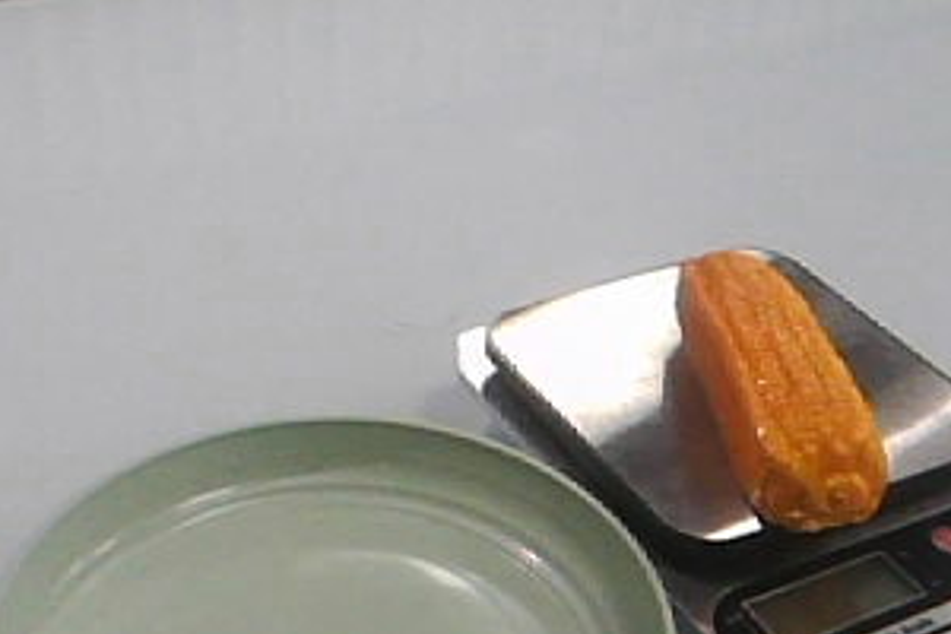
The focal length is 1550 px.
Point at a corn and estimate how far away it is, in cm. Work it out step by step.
Pixel: (800, 429)
Endpoints: (713, 415), (843, 364)
Size in the image = sqrt((843 - 713)^2 + (415 - 364)^2) = 140 px
True size ≈ 4.3 cm
Depth = focal length * true size / size in the image = 1550 * 4.3 / 140 = 47.6 cm
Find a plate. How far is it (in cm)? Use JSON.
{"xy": [445, 629], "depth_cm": 48.3}
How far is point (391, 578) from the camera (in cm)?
50.1
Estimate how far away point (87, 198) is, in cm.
72.8
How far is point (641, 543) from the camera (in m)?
0.488
